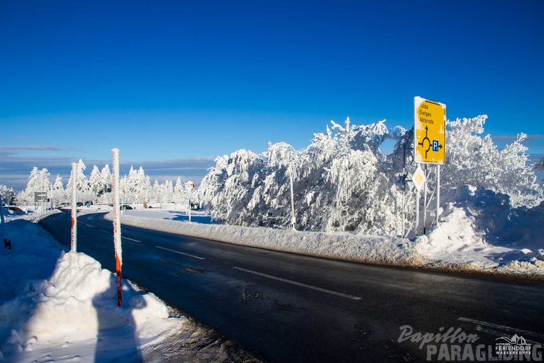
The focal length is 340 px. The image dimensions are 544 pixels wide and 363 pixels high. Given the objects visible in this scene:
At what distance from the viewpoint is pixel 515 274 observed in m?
8.00

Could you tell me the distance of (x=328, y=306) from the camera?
245 inches

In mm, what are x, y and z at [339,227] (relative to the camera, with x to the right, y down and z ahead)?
(3536, 2423, 17516)

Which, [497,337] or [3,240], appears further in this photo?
[3,240]

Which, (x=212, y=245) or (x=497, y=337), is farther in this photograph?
(x=212, y=245)

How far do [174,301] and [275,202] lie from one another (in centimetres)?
1349

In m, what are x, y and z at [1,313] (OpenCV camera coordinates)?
(-4.01, 1.96, 4.97)

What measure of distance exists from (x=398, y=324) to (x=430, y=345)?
0.73 metres

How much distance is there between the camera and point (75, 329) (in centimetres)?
509

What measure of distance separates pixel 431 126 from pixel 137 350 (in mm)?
12234

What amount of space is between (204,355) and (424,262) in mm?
7296

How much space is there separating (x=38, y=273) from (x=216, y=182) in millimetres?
18218

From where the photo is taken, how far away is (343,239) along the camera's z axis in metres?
12.2

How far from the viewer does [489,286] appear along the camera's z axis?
7.19 m

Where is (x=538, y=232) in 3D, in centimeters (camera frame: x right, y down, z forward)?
(855, 164, 1074)

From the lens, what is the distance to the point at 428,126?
12.7m

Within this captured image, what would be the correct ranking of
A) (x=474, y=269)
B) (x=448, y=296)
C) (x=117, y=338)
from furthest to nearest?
(x=474, y=269)
(x=448, y=296)
(x=117, y=338)

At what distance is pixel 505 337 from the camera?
4625 mm

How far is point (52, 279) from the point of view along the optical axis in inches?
259

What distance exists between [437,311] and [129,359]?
4.87 meters

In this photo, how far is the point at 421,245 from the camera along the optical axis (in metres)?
10.3

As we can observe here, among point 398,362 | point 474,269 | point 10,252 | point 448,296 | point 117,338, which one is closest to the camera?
point 398,362

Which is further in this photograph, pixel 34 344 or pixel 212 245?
pixel 212 245
